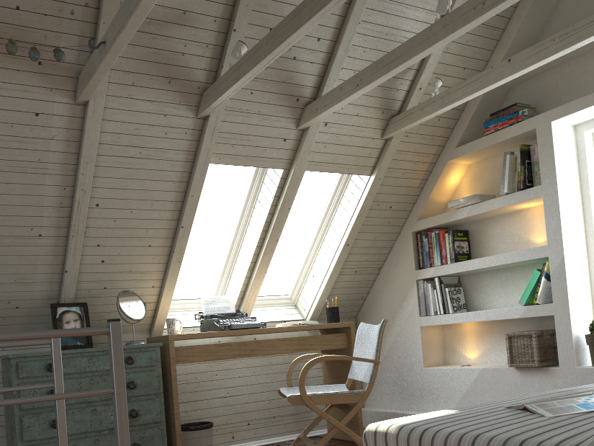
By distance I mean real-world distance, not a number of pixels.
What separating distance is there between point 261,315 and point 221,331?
0.52 meters

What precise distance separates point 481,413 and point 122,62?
7.07ft

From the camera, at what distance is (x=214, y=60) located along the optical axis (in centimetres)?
316

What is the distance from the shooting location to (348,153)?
12.7 feet

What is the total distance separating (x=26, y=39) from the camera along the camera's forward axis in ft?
8.92

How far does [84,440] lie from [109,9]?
2044mm

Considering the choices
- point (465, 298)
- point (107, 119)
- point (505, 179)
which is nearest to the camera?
point (107, 119)

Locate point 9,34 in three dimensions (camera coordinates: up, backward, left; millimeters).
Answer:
(762, -2678, 1173)

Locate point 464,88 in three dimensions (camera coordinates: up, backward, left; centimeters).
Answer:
(67, -341, -85)

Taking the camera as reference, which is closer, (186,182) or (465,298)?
(186,182)

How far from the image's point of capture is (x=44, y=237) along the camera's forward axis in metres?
3.27

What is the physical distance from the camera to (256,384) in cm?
434

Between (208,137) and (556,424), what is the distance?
7.49 ft

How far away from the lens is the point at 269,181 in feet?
12.7

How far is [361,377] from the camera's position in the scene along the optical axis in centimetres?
333

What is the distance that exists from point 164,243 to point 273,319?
3.94 feet

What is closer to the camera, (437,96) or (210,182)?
(437,96)

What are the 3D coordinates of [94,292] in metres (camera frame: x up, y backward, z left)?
(-0.40, -3.62, 1.18)

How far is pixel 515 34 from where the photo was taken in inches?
151

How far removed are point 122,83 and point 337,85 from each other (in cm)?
116

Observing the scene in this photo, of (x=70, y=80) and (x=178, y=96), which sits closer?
(x=70, y=80)

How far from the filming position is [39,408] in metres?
3.04

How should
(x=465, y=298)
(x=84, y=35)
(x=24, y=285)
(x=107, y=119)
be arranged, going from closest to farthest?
(x=84, y=35), (x=107, y=119), (x=24, y=285), (x=465, y=298)
